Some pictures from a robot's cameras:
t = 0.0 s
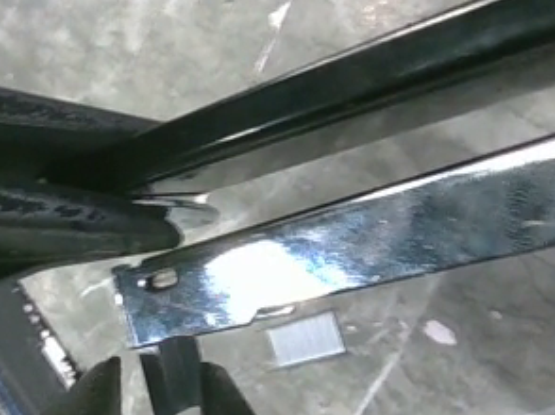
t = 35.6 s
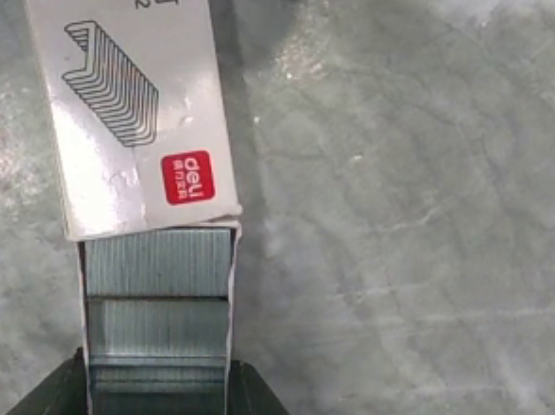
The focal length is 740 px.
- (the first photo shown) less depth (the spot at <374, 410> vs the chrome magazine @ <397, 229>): chrome magazine @ <397, 229>
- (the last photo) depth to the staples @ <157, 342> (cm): 13.7
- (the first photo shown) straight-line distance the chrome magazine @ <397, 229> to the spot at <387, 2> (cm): 8.9
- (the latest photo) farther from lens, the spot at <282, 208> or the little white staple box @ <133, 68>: spot at <282, 208>
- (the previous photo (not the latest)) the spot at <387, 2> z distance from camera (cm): 18.3
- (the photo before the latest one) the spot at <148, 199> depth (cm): 13.2
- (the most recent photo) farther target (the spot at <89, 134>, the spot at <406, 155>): spot at <406, 155>
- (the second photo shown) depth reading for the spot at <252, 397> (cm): 12.0
